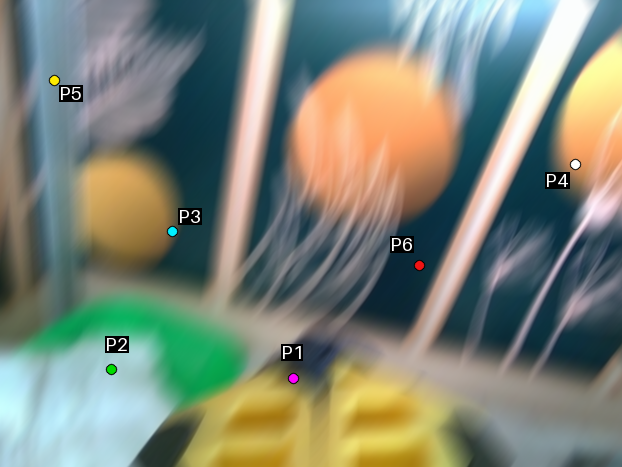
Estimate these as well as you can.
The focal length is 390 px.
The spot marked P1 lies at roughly 3.1 inches from the camera.
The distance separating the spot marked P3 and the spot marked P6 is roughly 15.3 inches.
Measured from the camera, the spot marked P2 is 21.6 inches away.
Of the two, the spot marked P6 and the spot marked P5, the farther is the spot marked P6.
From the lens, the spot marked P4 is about 20.6 inches away.
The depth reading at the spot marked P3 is 23.6 inches.
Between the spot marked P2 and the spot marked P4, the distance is 28.1 inches.
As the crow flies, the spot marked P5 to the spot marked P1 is 22.1 inches.
